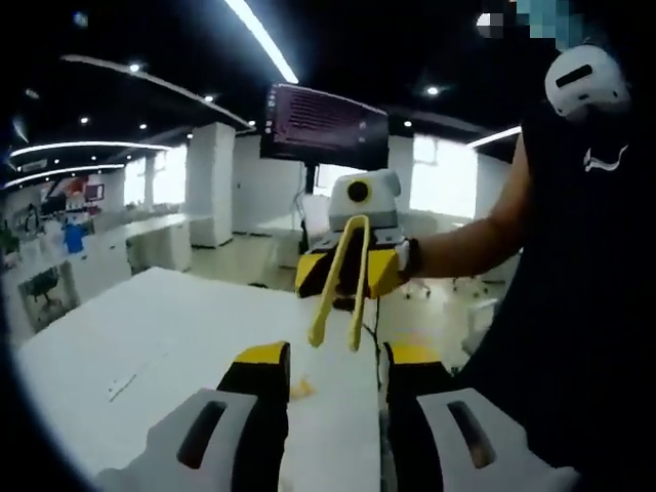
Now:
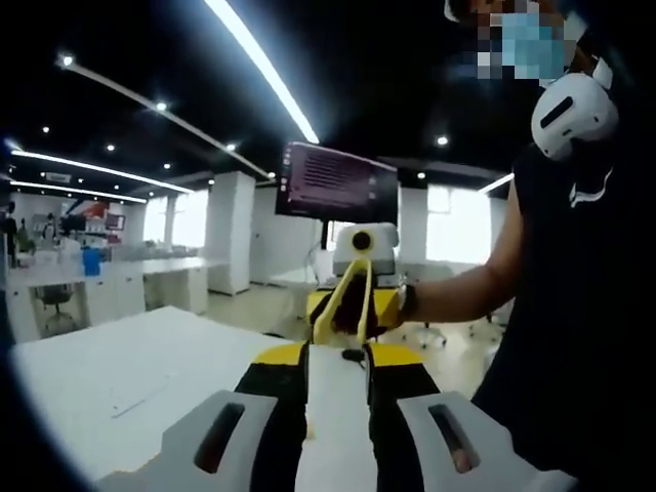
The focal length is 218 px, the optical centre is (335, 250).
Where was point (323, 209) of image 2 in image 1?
[310, 152]
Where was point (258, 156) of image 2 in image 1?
[238, 105]
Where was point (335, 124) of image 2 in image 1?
[320, 70]
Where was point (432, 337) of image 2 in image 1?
[416, 288]
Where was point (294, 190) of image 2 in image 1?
[280, 132]
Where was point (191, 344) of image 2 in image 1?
[178, 307]
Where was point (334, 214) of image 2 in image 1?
[322, 158]
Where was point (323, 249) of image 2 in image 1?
[309, 193]
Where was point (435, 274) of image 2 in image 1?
[419, 225]
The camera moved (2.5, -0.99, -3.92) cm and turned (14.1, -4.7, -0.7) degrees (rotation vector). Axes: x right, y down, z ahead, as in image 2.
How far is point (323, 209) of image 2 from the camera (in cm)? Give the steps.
In image 1: (310, 152)
Lens distortion: too large to triangulate
Depth by eye ≈ 91.3 cm
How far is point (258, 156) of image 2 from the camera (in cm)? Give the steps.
In image 1: (238, 105)
Lens distortion: too large to triangulate
Depth by eye ≈ 374.4 cm
